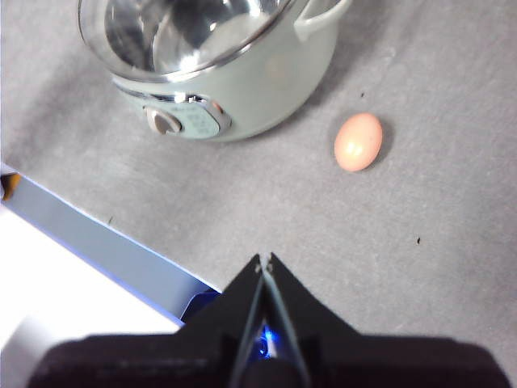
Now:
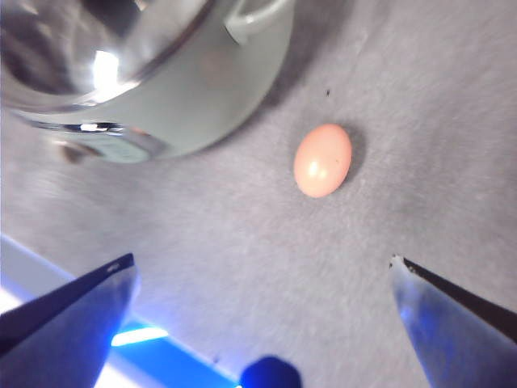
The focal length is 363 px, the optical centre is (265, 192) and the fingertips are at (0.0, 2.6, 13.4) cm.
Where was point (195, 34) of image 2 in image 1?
[269, 30]
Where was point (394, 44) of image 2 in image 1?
[417, 58]
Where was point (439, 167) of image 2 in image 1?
[454, 151]
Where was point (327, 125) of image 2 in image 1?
[363, 114]
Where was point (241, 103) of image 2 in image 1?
[295, 94]
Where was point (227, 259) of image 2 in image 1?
[273, 225]
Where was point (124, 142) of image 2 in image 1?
[205, 113]
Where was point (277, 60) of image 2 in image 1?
[323, 64]
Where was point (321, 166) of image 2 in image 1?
[357, 144]
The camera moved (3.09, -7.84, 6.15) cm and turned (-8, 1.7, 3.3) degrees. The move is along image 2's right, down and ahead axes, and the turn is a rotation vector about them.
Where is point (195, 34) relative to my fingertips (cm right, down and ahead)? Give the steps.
Match in image 1: (269, 30)
Lens distortion: small
Corrected for the turn = (269, 30) rotated by (8, -1.7, -3.3) degrees = (247, -35)
Parallax in y = -35 - 34 = -69 px
Pixels from centre = -35 - 192 = -227 px
Depth = (focal length * move down - pixels from centre * move ahead) / parallax = (363 * (-7.84) - (-227) * 6.15) / (-69) = (-2845.92 - (-1396.05)) / (-69) = -1449.87 / (-69) = 21.0 cm
Right of the camera = (x - centre x) * depth / focal length = (195 - 265) * 21.0 / 363 = -4.0 cm
Down from the camera = (y - centre y) * depth / focal length = (34 - 192) * 21.0 / 363 = -9.1 cm
Offset = (right, down, depth) - fingertips = (-4.0, -9.1, 21.0) - (0.0, 2.6, 13.4) = (-4.0, -11.7, 7.6) cm
Between the fingers? no
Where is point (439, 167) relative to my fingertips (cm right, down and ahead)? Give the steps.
Match in image 1: (454, 151)
Lens distortion: small
Corrected for the turn = (454, 151) rotated by (8, -1.7, -3.3) degrees = (441, 89)
Parallax in y = 89 - 167 = -78 px
Pixels from centre = 89 - 192 = -103 px
Depth = (focal length * move down - pixels from centre * move ahead) / parallax = (363 * (-7.84) - (-103) * 6.15) / (-78) = (-2845.92 - (-633.45)) / (-78) = -2212.47 / (-78) = 28.4 cm
Right of the camera = (x - centre x) * depth / focal length = (439 - 265) * 28.4 / 363 = 13.6 cm
Down from the camera = (y - centre y) * depth / focal length = (167 - 192) * 28.4 / 363 = -2.0 cm
Offset = (right, down, depth) - fingertips = (13.6, -2.0, 28.4) - (0.0, 2.6, 13.4) = (13.6, -4.6, 15.0) cm
Between the fingers? no
